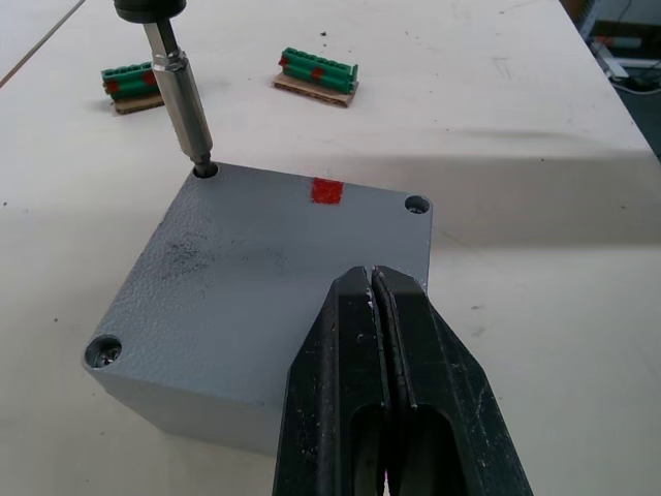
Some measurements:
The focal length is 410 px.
How far off is the spot at (316,111) from whoever took this picture? Use a full sentence.
The camera sees the spot at (316,111) at a depth of 240 mm.

which one is more distant the spot at (254,195) or the spot at (240,392)
Use a full sentence.
Given the spot at (254,195) and the spot at (240,392), the farther one from the lens is the spot at (254,195).

Estimate depth: the spot at (416,166). Use a full sentence.
The camera is separated from the spot at (416,166) by 217 mm.

Out of the spot at (381,363) and the spot at (190,262), which one is the farther away? Use a full sentence.
Between the spot at (190,262) and the spot at (381,363), the one that lies farther from the camera is the spot at (190,262).

What's the depth of the spot at (109,317) in this frame? Use a full sentence.
Relative to the camera, the spot at (109,317) sits at a depth of 97 mm.

